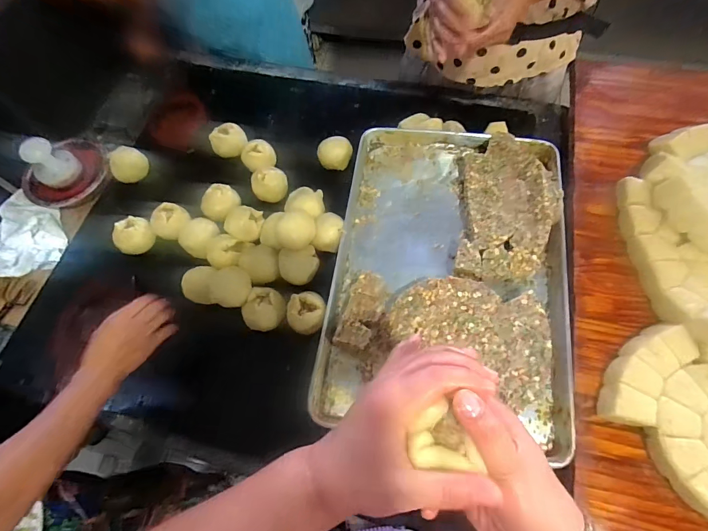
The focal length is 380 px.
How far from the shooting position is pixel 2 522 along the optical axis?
14.53 inches

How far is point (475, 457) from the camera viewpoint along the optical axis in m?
0.250

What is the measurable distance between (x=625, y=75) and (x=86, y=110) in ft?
4.204

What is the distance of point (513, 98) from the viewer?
91.4 cm

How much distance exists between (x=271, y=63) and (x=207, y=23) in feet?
0.570

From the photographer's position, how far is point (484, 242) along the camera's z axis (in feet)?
2.275

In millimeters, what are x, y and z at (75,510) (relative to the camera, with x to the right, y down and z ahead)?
(-439, 388, 603)

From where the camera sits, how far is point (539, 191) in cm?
71.5

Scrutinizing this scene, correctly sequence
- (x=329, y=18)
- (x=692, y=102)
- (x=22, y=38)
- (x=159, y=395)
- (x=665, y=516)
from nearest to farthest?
1. (x=665, y=516)
2. (x=159, y=395)
3. (x=22, y=38)
4. (x=692, y=102)
5. (x=329, y=18)

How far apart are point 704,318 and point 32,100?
4.345ft

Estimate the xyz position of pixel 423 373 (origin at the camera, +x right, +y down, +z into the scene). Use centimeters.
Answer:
(4.9, 7.6, 27.0)

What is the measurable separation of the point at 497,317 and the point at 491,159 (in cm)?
32.8

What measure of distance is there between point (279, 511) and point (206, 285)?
484mm

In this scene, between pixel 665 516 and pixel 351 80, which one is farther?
pixel 351 80

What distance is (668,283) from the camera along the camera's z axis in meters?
0.612

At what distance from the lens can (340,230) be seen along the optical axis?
72.3 cm

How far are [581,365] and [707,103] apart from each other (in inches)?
31.36

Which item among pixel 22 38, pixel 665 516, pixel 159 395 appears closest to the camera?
pixel 665 516

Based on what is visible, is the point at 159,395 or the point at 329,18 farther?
the point at 329,18

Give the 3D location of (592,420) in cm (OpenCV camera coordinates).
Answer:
(36.0, 23.4, 57.6)

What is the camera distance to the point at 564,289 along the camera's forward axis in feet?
2.154

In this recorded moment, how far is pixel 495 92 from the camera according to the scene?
888mm

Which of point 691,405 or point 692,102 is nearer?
point 691,405
